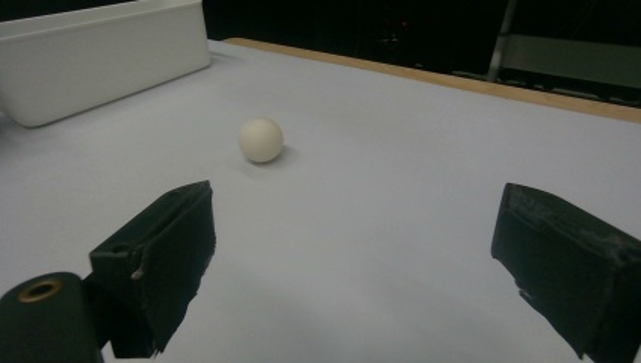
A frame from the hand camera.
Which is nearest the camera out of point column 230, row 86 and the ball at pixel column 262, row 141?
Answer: The ball at pixel column 262, row 141
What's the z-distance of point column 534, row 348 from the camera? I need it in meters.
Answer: 0.169 m
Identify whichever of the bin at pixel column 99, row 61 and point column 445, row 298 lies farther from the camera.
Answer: The bin at pixel column 99, row 61
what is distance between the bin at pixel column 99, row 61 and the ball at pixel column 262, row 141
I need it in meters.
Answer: 0.265 m
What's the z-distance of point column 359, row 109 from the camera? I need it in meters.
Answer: 0.392 m
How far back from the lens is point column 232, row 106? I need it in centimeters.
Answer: 40.9 cm
